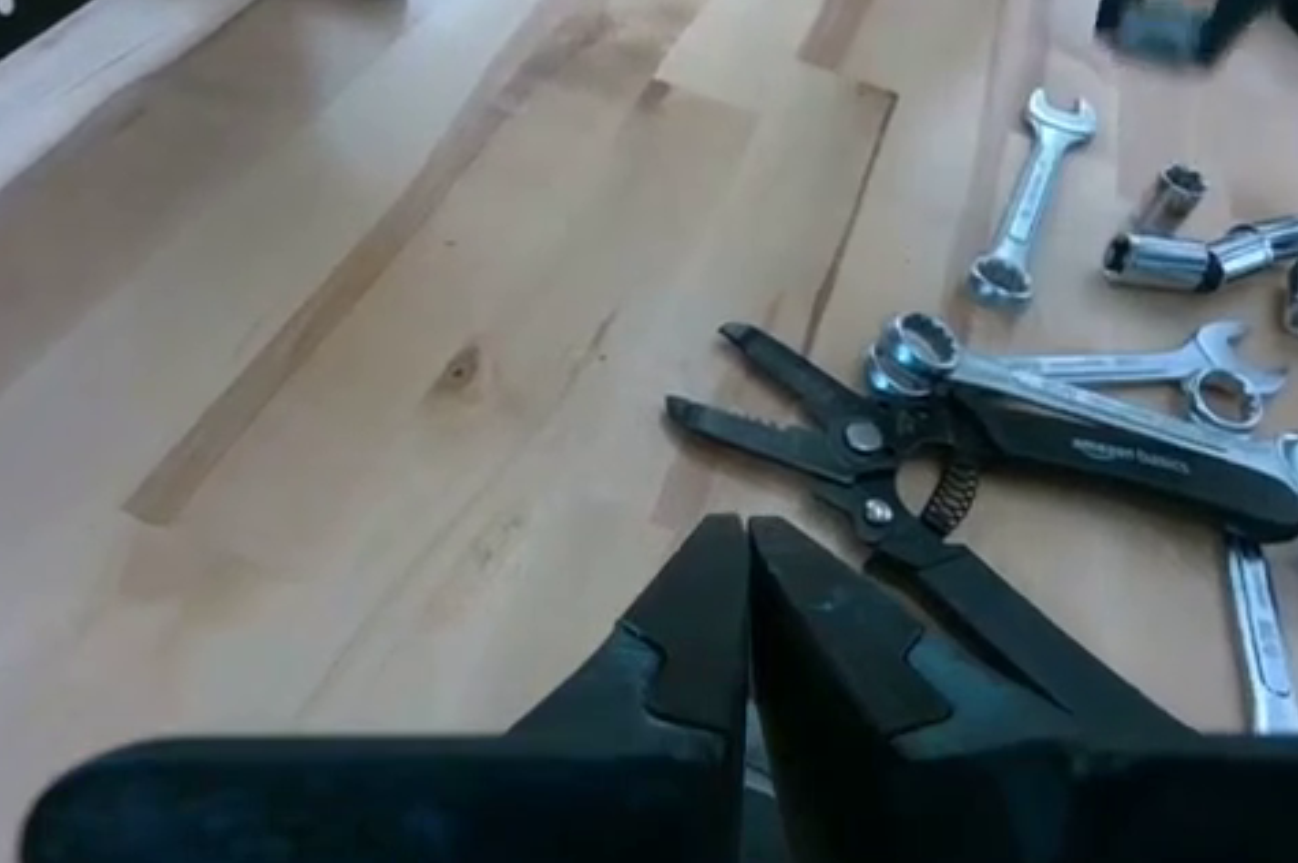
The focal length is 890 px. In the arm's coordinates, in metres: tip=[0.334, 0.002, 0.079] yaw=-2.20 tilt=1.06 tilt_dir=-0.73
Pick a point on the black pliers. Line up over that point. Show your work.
Black pliers: pixel (851, 454)
Spot straight below the gripper: (644, 774)
Error right in the picture ≈ 0.050 m
Error up in the picture ≈ 0.077 m
Picture right, in the arm's axes = (cos(yaw), sin(yaw)) = (cos(-2.20), sin(-2.20)) = (-0.589, -0.808)
Picture up, in the arm's axes = (-sin(yaw), cos(yaw)) = (0.808, -0.589)
Move = error right × picture right + error up × picture up = 0.050 × (-0.589, -0.808) + 0.077 × (0.808, -0.589) = (0.033, -0.086) m
New position = tip + move = (0.334, 0.002) + (0.033, -0.086) = (0.367, -0.084) m
Distance to move = √(0.033² + (-0.086)²) = 0.092 m
Lined up before the move (within 0.02 m)? 0.092 ≥ 0.02, so no
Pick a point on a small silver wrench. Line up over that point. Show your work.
Small silver wrench: pixel (1001, 282)
Spot straight below the gripper: (644, 774)
Error right in the picture ≈ 0.111 m
Error up in the picture ≈ 0.152 m
Picture right, in the arm's axes = (cos(yaw), sin(yaw)) = (cos(-2.20), sin(-2.20)) = (-0.589, -0.808)
Picture up, in the arm's axes = (-sin(yaw), cos(yaw)) = (0.808, -0.589)
Move = error right × picture right + error up × picture up = 0.111 × (-0.589, -0.808) + 0.152 × (0.808, -0.589) = (0.057, -0.179) m
New position = tip + move = (0.334, 0.002) + (0.057, -0.179) = (0.391, -0.177) m
Distance to move = √(0.057² + (-0.179)²) = 0.188 m
Lined up before the move (within 0.02 m)? 0.188 ≥ 0.02, so no
